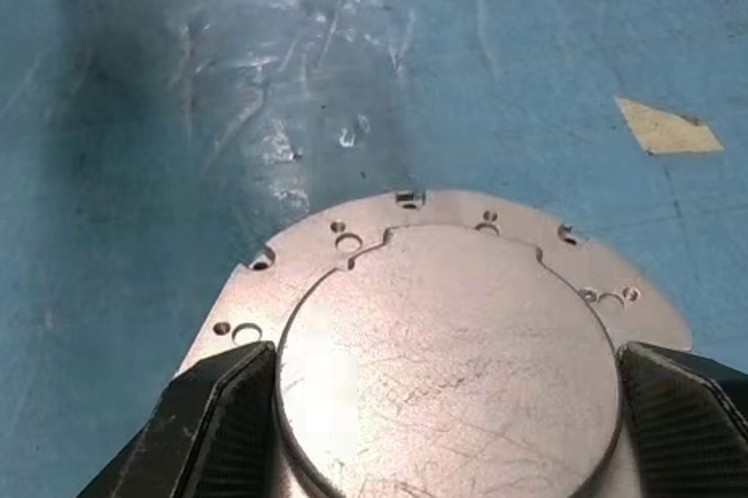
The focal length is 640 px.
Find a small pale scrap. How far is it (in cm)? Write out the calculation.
Location: (660, 130)
Edges: (628, 123), (723, 149)
Size in pixels = √((723 − 628)² + (149 − 123)²) = 98 px
Real size ≈ 2.9 cm
Depth = focal length × real size / size in pixels = 640 × 2.9 / 98 = 18.9 cm
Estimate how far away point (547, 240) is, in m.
0.12
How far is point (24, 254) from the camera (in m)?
0.18
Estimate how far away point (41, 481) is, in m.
0.14
